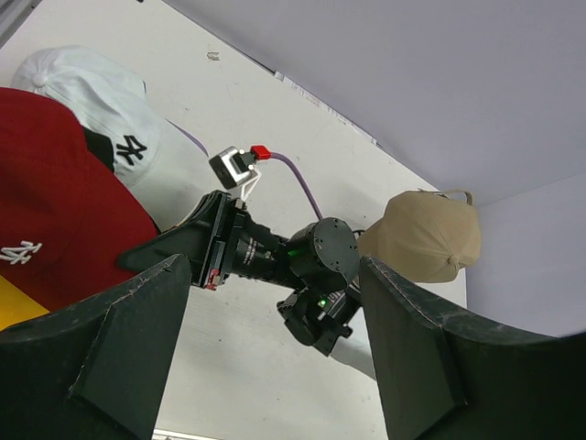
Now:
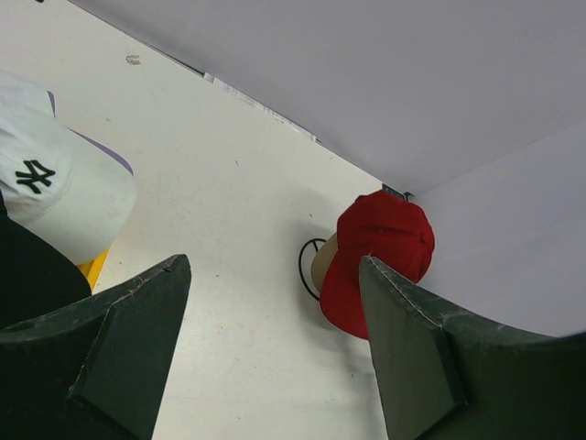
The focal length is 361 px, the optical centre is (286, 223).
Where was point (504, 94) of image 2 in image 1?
[583, 108]
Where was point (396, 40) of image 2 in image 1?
[469, 48]
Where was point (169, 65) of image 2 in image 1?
[245, 63]
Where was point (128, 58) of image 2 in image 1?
[209, 54]
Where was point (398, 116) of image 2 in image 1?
[463, 125]
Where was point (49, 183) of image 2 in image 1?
[141, 157]
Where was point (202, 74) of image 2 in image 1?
[273, 73]
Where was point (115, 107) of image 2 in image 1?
[195, 98]
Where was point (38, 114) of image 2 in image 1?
[137, 97]
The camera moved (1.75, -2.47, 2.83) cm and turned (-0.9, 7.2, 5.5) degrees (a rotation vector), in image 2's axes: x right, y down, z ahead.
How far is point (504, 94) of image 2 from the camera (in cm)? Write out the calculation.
Same point in image 1: (583, 108)
Lens distortion: small
Corrected for the turn = (583, 108) rotated by (0.9, -7.2, -5.5) degrees = (504, 88)
Parallax in y = 88 - 94 = -6 px, too small to triangulate
Depth by eye ≈ 78.5 cm
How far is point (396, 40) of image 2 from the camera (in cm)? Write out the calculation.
Same point in image 1: (469, 48)
Lens distortion: small
Corrected for the turn = (469, 48) rotated by (0.9, -7.2, -5.5) degrees = (400, 36)
Parallax in x = 400 - 396 = 4 px, too small to triangulate
Depth by eye ≈ 69.3 cm
